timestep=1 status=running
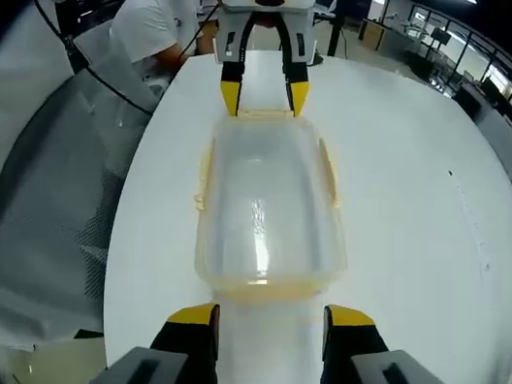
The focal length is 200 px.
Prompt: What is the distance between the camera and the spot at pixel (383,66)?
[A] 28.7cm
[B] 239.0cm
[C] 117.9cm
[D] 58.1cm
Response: [B] 239.0cm

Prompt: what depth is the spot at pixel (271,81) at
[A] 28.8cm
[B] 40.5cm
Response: [B] 40.5cm

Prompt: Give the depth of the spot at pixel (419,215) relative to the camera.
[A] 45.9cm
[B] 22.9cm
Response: [B] 22.9cm

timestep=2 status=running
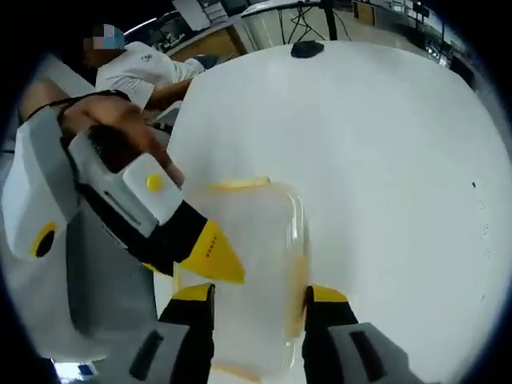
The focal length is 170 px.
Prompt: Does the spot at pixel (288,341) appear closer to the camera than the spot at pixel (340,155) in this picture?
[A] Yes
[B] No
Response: [A] Yes

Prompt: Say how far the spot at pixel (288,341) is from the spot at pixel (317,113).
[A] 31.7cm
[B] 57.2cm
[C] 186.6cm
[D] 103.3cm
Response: [A] 31.7cm

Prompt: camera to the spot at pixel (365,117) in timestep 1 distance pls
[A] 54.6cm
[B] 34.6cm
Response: [B] 34.6cm

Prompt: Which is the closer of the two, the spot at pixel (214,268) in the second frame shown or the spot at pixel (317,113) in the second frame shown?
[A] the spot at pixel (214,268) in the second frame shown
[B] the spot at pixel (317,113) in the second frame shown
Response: [A] the spot at pixel (214,268) in the second frame shown

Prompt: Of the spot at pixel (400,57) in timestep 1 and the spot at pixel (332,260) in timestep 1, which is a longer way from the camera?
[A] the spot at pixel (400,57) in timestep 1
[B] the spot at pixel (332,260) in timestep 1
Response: [A] the spot at pixel (400,57) in timestep 1

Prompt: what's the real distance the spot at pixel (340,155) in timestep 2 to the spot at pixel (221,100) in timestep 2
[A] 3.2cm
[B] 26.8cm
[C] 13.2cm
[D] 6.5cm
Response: [B] 26.8cm

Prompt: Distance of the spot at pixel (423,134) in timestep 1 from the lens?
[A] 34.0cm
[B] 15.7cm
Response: [A] 34.0cm

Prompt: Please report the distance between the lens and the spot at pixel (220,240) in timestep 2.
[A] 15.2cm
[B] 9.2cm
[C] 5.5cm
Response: [B] 9.2cm

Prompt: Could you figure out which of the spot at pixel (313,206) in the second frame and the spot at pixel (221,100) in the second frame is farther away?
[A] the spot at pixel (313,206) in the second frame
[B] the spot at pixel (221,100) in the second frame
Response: [B] the spot at pixel (221,100) in the second frame

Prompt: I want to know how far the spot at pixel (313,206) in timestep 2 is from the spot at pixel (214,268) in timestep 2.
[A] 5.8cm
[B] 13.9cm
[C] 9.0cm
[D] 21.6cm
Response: [B] 13.9cm

